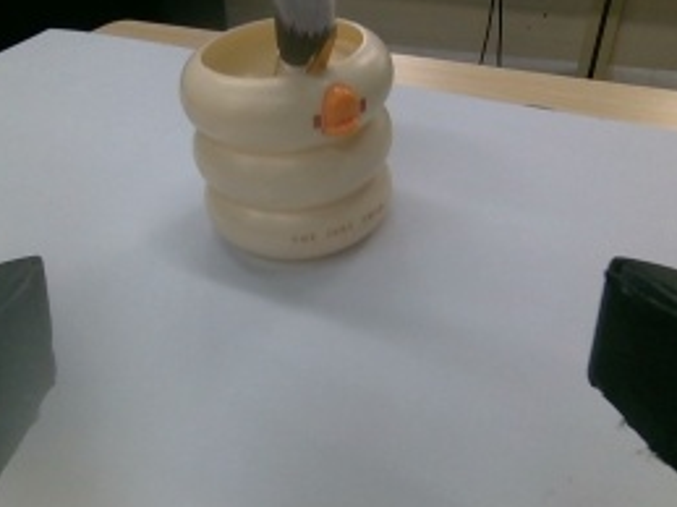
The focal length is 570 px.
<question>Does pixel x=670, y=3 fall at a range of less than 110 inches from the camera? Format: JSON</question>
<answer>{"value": true}</answer>
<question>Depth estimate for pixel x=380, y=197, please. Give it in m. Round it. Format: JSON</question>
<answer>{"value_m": 0.29}</answer>
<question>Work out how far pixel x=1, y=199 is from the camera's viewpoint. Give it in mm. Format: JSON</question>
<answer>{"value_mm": 355}</answer>
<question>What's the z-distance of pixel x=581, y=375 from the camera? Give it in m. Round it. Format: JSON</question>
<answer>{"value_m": 0.24}</answer>
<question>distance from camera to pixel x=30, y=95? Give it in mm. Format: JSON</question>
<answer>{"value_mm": 485}</answer>
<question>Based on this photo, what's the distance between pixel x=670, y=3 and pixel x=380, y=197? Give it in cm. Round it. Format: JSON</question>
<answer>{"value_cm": 134}</answer>
